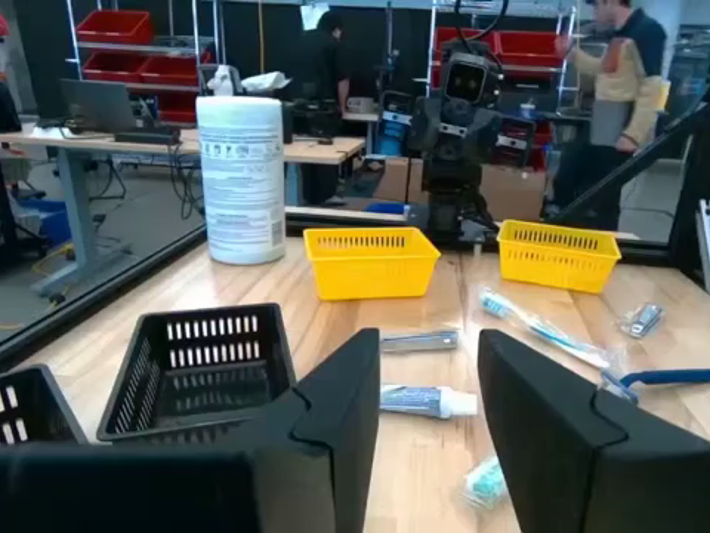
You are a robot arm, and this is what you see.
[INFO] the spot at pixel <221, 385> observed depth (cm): 39.6
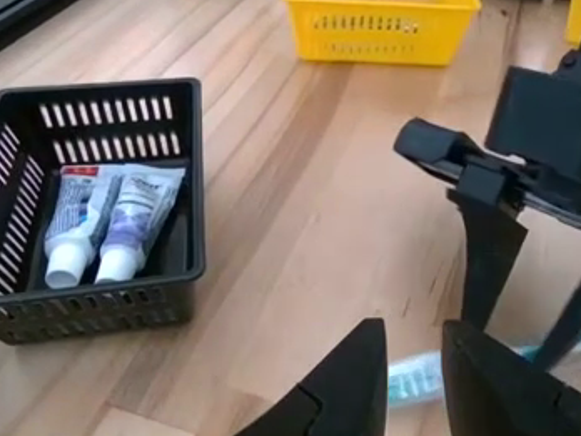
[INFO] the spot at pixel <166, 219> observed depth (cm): 32.8
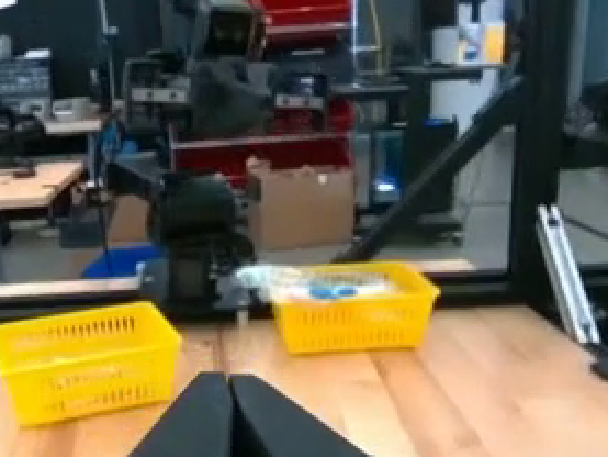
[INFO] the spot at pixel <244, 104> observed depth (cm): 57.5
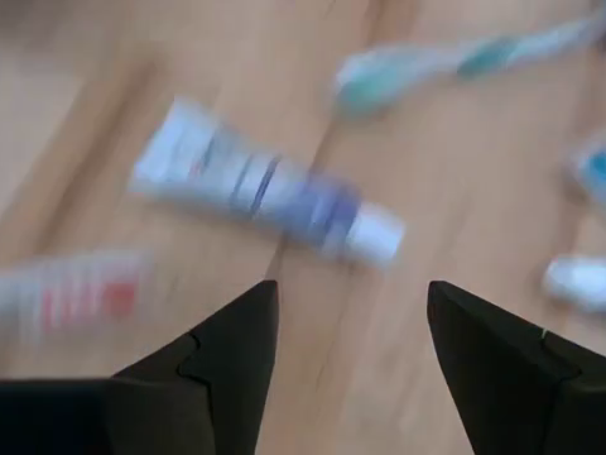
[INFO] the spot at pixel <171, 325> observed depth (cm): 14.8
